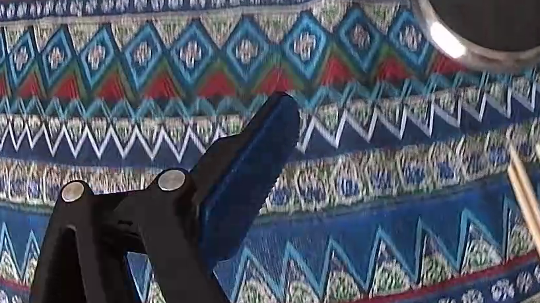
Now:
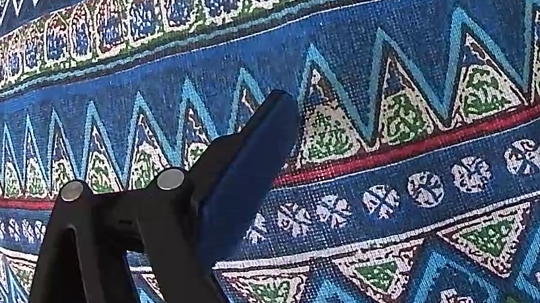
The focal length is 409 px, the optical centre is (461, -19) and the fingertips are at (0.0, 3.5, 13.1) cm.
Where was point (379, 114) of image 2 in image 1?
[421, 268]
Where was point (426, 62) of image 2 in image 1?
[447, 239]
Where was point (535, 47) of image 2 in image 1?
[507, 231]
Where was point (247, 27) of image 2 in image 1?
[333, 213]
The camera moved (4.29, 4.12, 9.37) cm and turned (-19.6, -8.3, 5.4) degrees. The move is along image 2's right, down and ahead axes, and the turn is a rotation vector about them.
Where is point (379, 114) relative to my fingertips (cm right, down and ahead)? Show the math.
Match in image 1: (421, 268)
Lens distortion: noticeable, but triangulation still works here
With the camera's turn undone = (421, 268) rotated by (19.6, 8.3, -5.4) degrees = (499, 94)
Disparity in x = 499 - 379 = 120 px
Pixels from centre = 499 - 461 = 38 px
Depth = (focal length * move right - pixels from centre * move ahead) / disparity = (409 * 4.29 - 38 * 9.37) / 120 = (1754.61 - 356.06) / 120 = 1398.55 / 120 = 11.7 cm
Right of the camera ~ -2.5 cm
Down from the camera ~ 4.0 cm
Offset = (right, down, depth) - fingertips = (-2.5, 4.0, 11.7) - (0.0, 3.5, 13.1) = (-2.5, 0.5, -1.4) cm
Between the fingers? maybe
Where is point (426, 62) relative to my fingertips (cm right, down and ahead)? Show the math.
Match in image 1: (447, 239)
Lens distortion: noticeable, but triangulation still works here
With the camera's turn undone = (447, 239) rotated by (19.6, 8.3, -5.4) degrees = (520, 72)
Disparity in x = 520 - 426 = 94 px
Pixels from centre = 520 - 461 = 59 px
Depth = (focal length * move right - pixels from centre * move ahead) / disparity = (409 * 4.29 - 59 * 9.37) / 94 = (1754.61 - 552.83) / 94 = 1201.78 / 94 = 12.8 cm
Right of the camera = (x - centre x) * depth / focal length = (426 - 461) * 12.8 / 409 = -1.1 cm
Down from the camera = (y - centre y) * depth / focal length = (62 - (-19)) * 12.8 / 409 = 2.5 cm
Offset = (right, down, depth) - fingertips = (-1.1, 2.5, 12.8) - (0.0, 3.5, 13.1) = (-1.1, -1.0, -0.3) cm
Between the fingers? yes
